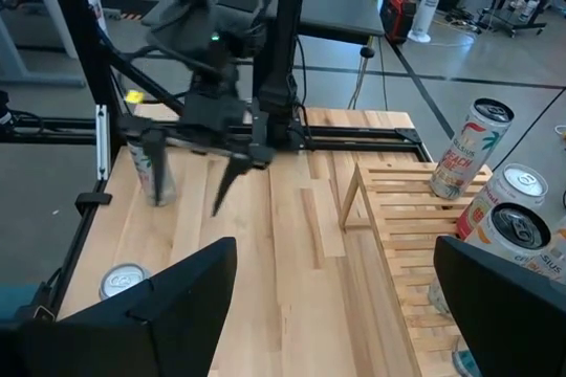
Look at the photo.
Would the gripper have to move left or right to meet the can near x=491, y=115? Right
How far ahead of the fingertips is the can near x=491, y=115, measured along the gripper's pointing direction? About 0.36 m
